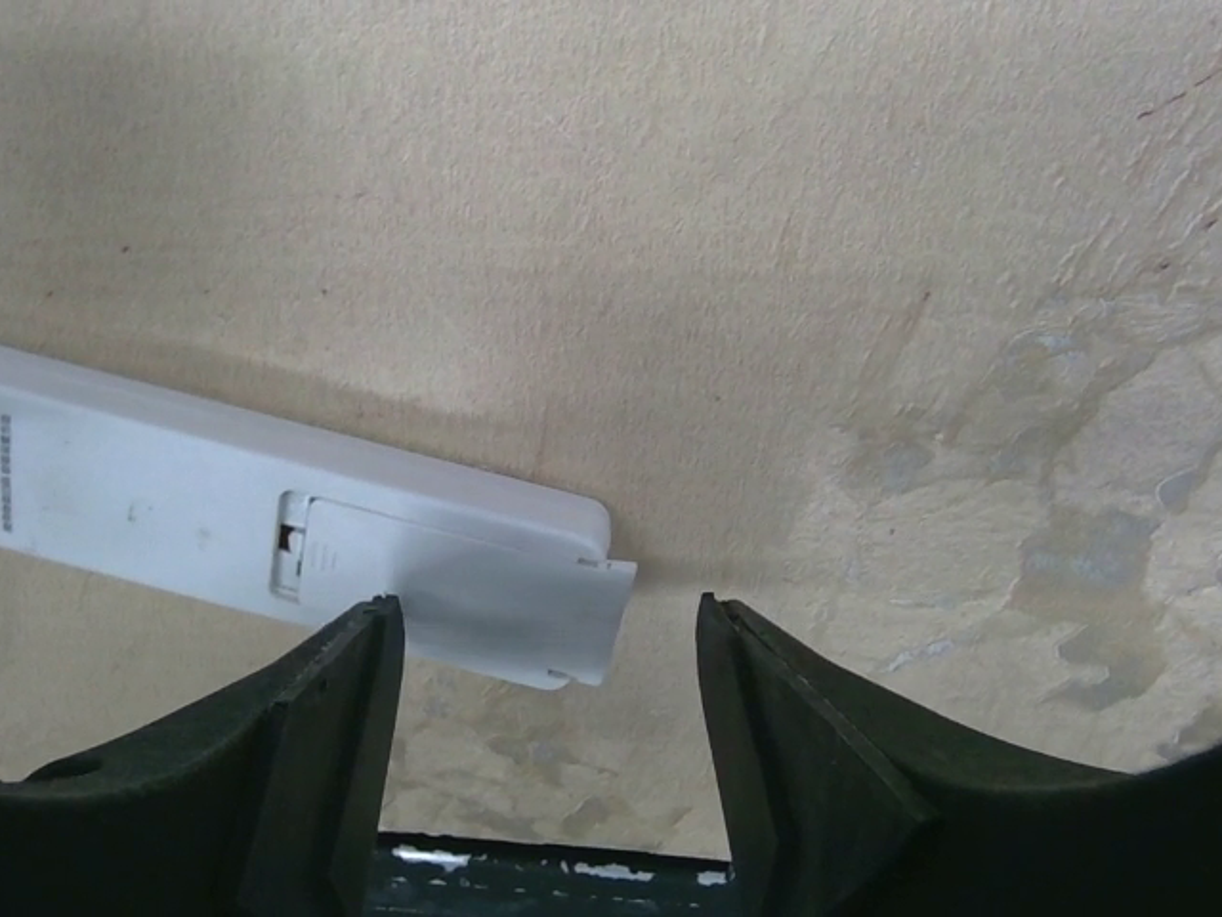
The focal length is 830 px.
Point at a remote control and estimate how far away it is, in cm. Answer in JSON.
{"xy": [176, 497], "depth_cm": 15.5}
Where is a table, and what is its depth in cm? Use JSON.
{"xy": [692, 230], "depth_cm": 14.9}
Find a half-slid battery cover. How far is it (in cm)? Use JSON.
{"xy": [510, 602], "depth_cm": 15.7}
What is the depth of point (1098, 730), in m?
0.179
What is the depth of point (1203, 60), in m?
0.132
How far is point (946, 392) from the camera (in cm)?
15.5
